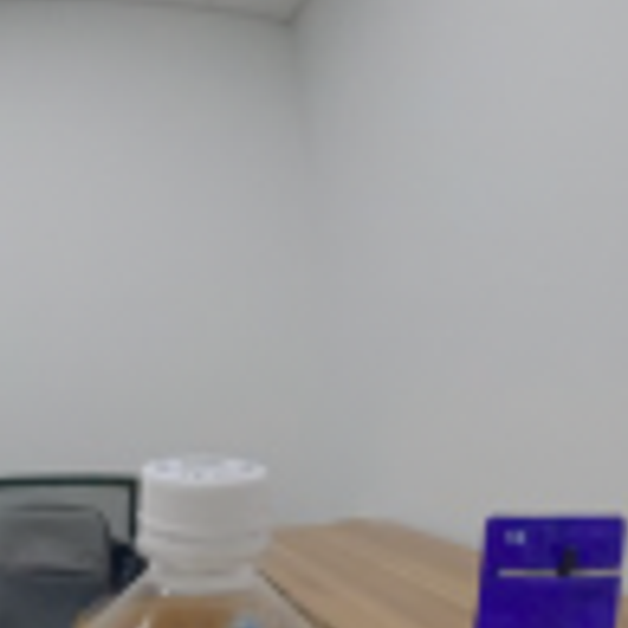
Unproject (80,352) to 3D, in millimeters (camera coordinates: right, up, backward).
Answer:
(-653, -95, -1503)

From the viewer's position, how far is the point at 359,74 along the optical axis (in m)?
1.607

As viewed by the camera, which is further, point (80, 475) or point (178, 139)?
point (178, 139)

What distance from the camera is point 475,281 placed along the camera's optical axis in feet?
3.817

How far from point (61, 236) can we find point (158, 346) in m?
0.442

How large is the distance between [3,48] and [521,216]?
166.9 cm

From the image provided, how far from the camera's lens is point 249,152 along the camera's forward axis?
6.137ft

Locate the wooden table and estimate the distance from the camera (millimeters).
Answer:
(443, 592), 791 millimeters

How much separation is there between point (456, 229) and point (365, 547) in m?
0.712

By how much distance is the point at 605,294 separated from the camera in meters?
0.844

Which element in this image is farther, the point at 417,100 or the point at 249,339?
the point at 249,339

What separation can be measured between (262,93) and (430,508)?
1491 mm

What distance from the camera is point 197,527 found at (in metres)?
0.090

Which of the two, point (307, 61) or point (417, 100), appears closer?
point (417, 100)

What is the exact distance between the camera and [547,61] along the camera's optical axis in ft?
3.024

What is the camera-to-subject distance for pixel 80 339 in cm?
151.1

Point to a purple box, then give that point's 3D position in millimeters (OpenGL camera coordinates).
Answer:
[547, 624], at (187, -215, -351)

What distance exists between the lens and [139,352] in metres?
1.578

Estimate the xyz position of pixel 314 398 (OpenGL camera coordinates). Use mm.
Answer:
(2, -265, -1797)
